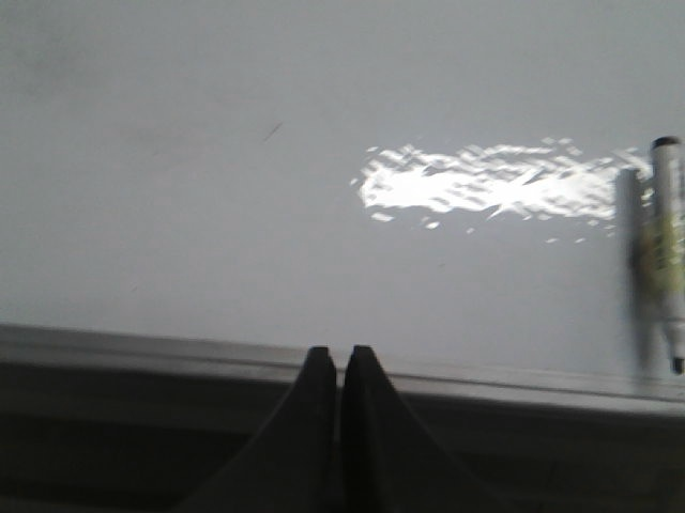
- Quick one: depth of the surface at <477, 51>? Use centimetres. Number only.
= 32.2
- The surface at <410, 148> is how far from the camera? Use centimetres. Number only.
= 30.0
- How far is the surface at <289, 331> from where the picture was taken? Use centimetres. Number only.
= 26.6
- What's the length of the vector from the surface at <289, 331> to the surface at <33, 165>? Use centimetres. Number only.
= 16.5
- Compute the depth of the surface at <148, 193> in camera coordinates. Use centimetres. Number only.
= 28.5
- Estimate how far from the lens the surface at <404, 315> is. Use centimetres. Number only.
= 27.1
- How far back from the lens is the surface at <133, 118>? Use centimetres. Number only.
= 29.7
